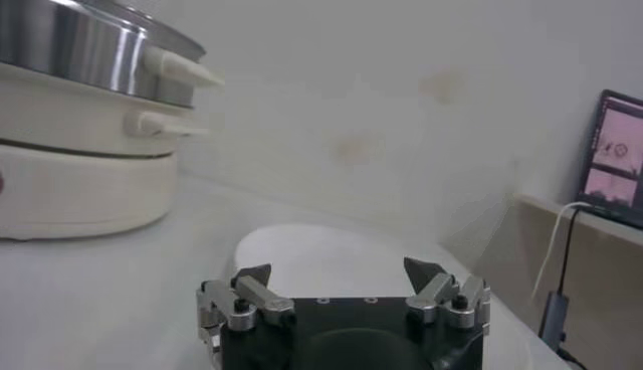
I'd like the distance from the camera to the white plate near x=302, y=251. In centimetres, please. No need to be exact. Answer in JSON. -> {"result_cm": 42}
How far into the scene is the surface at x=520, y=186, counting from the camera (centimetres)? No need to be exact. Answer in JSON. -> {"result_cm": 71}
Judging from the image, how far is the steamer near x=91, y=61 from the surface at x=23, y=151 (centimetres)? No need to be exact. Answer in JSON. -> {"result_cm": 9}
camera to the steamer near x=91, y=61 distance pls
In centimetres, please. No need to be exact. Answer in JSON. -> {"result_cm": 28}
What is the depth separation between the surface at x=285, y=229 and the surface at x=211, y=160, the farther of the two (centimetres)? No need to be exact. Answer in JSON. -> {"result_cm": 25}
